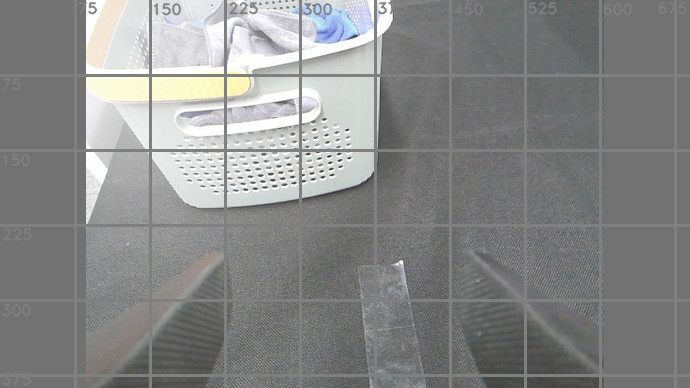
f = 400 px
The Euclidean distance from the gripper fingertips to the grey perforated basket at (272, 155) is 27.2 cm.
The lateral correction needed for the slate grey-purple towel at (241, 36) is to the left.
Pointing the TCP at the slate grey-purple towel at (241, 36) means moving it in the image up.
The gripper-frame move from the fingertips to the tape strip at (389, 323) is 4.3 cm to the right, 17.2 cm down and 18.0 cm forward.
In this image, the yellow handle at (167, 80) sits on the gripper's left.
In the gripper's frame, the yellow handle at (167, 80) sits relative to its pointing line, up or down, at 3.2 cm up.
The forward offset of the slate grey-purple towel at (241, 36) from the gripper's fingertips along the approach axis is 39.7 cm.
